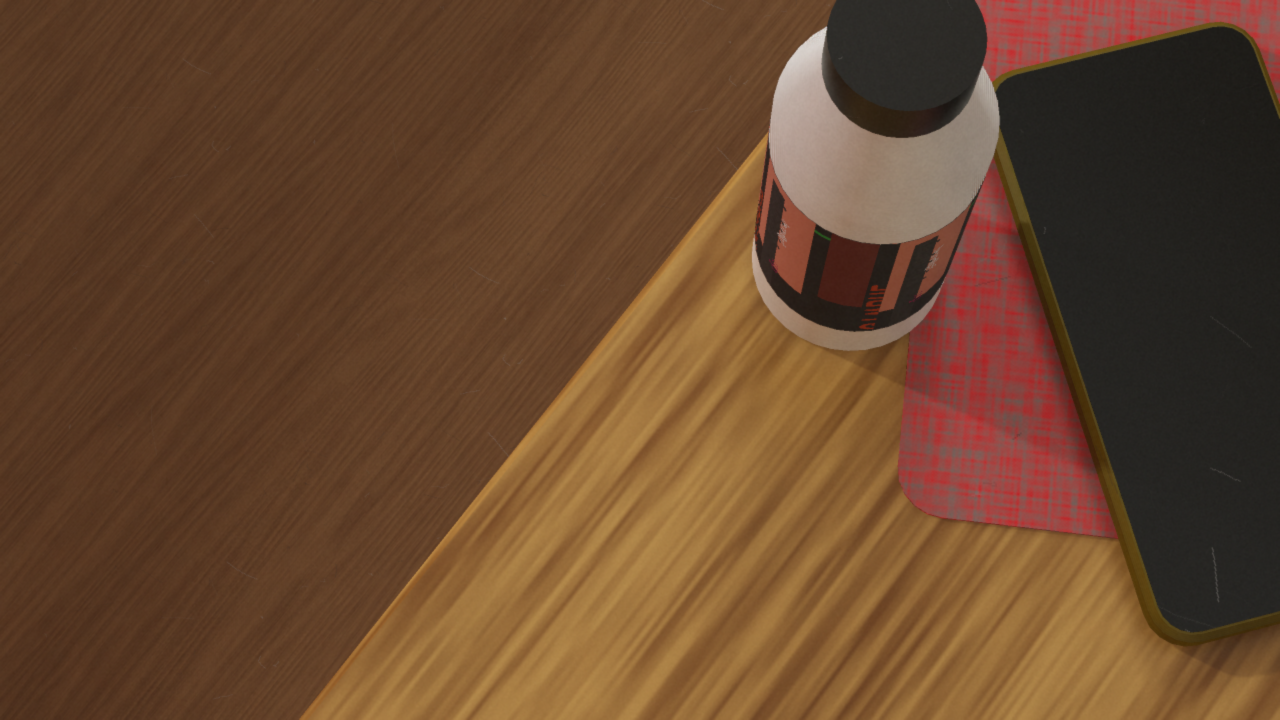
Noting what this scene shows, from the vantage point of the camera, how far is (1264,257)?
537 mm

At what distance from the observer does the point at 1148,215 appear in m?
0.54

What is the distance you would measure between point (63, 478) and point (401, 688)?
744 millimetres

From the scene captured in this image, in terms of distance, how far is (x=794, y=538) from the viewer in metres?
0.53

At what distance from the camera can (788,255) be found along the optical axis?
0.50m

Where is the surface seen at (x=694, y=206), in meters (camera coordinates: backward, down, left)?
(-1.262, -0.085, -0.030)

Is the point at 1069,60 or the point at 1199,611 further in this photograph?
the point at 1069,60

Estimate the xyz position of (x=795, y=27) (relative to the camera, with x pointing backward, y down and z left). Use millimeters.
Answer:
(-1293, -188, -88)

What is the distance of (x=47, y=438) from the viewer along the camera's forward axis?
1.22 m

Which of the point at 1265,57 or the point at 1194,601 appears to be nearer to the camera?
the point at 1194,601

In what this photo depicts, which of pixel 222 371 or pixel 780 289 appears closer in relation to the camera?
pixel 780 289

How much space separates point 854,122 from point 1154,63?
0.14 meters

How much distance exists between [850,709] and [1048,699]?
0.04m

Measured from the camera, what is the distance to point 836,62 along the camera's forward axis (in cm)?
42.5

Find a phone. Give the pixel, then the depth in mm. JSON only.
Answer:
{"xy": [1164, 303], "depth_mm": 533}

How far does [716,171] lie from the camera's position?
1.27 meters

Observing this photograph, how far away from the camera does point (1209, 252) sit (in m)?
0.54

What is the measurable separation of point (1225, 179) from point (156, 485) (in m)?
0.79
